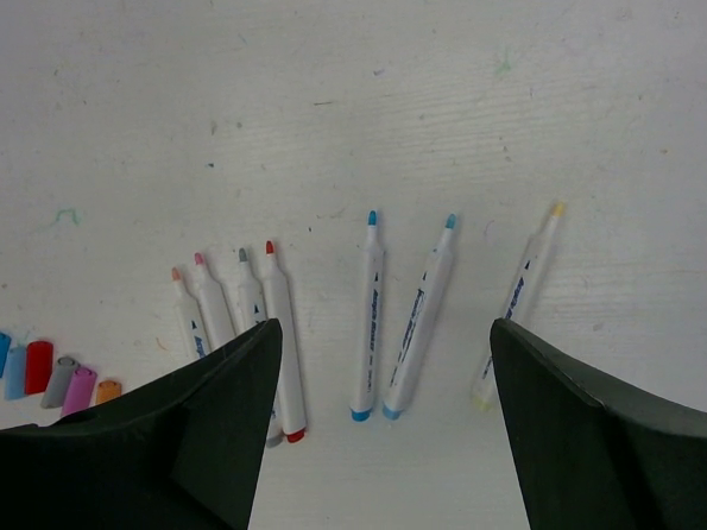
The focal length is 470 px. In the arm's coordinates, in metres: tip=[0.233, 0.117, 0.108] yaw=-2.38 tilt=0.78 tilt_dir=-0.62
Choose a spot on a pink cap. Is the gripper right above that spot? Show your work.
Pink cap: at (83, 380)
Going straight down, the gripper lands at: (420, 266)
Error right in the image ≈ -0.202 m
Error up in the image ≈ -0.074 m
Image right, in the arm's axes = (cos(yaw), sin(yaw)) = (cos(-2.38), sin(-2.38)) = (-0.724, -0.690)
Image up, in the arm's axes = (-sin(yaw), cos(yaw)) = (0.690, -0.724)
Move = error right * image right + error up * image up = -0.202 * (-0.724, -0.690) + (-0.074) * (0.690, -0.724) = (0.095, 0.193) m
Goal = tip + move = (0.233, 0.117) + (0.095, 0.193) = (0.328, 0.310) m
Length of the move = sqrt(0.095^2 + 0.193^2) = 0.215 m
Lined up (within 0.02 m)? 0.215 >= 0.02, so no
